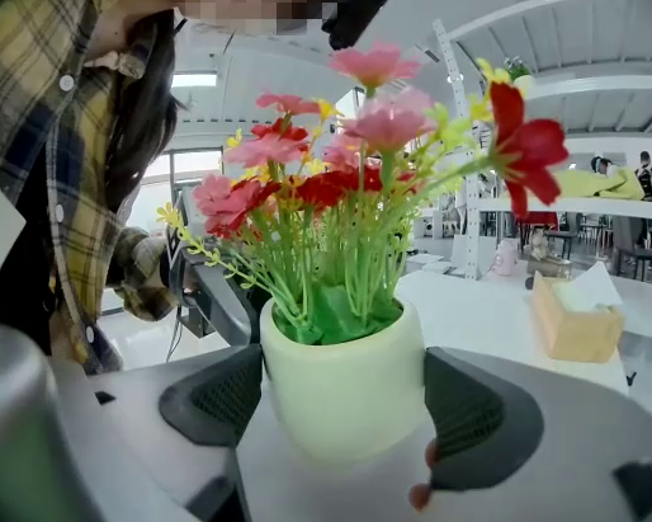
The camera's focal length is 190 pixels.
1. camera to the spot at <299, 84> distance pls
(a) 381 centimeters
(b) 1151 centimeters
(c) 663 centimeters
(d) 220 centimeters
d
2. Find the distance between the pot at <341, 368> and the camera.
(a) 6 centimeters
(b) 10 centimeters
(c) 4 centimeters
a
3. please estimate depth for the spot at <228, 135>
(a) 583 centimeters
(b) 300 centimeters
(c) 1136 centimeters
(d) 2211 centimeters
b
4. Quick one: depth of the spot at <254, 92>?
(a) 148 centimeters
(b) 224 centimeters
b
